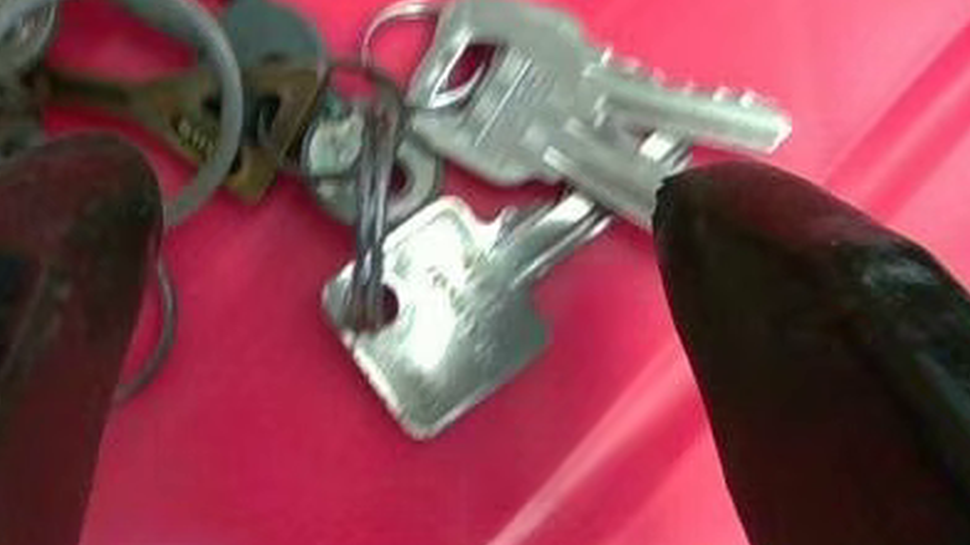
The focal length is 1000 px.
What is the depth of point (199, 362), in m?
0.121
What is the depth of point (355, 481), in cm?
11.6
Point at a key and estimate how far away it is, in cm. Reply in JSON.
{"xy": [468, 330], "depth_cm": 11.6}
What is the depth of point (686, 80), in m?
0.129
